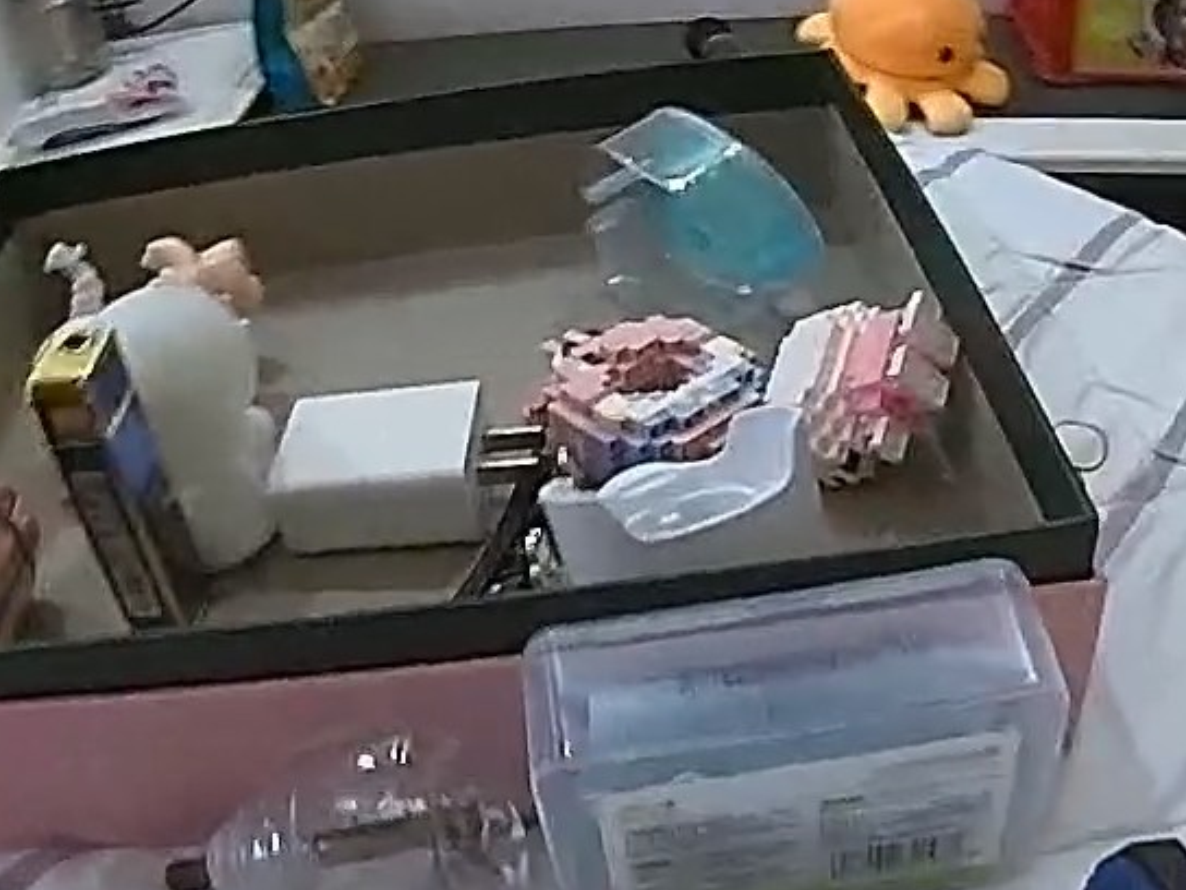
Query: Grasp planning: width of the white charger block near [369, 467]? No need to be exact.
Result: Approx. 49 millimetres.
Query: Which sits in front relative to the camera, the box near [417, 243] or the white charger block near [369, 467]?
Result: The white charger block.
